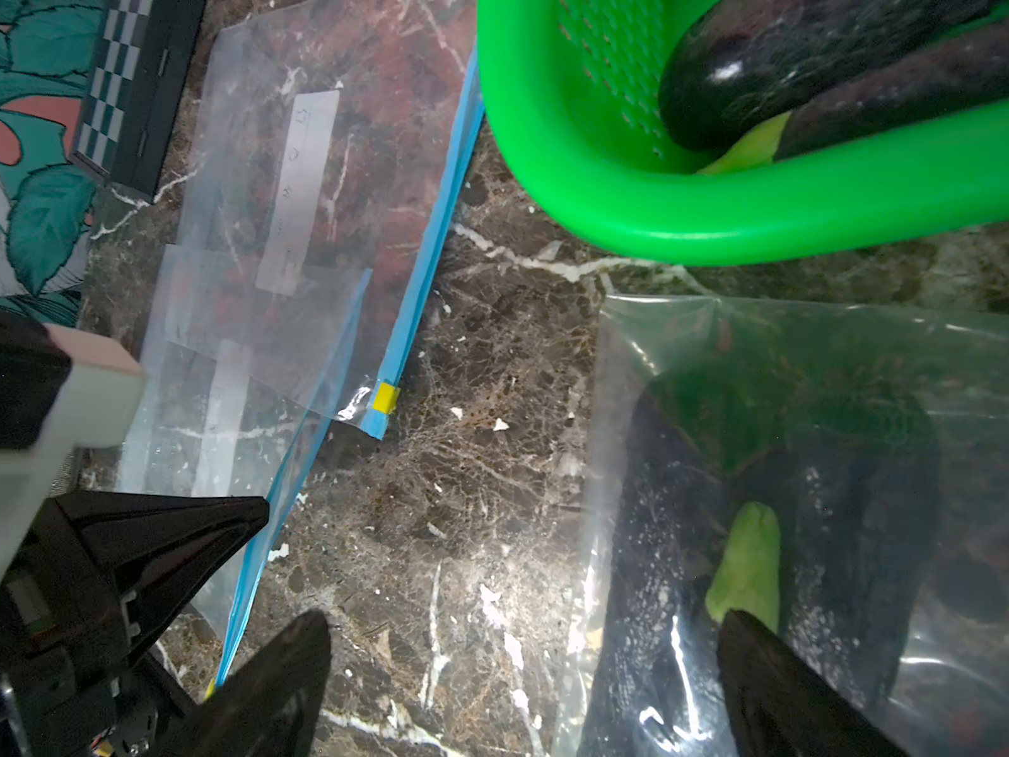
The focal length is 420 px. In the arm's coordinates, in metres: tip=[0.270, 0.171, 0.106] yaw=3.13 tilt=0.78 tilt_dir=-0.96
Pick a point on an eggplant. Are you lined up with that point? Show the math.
Eggplant: at (762, 53)
Spot straight below the gripper: (614, 565)
Error right in the image ≈ 0.055 m
Error up in the image ≈ 0.150 m
Image right, in the arm's axes = (cos(yaw), sin(yaw)) = (cos(3.13), sin(3.13)) = (-1.000, 0.012)
Image up, in the arm's axes = (-sin(yaw), cos(yaw)) = (-0.012, -1.000)
Move = error right × image right + error up × image up = 0.055 × (-1.000, 0.012) + 0.150 × (-0.012, -1.000) = (-0.057, -0.149) m
Target = tip + move = (0.270, 0.171) + (-0.057, -0.149) = (0.213, 0.022) m
Length of the move = √((-0.057)² + (-0.149)²) = 0.160 m
Lined up (within 0.02 m)? 0.160 ≥ 0.02, so no
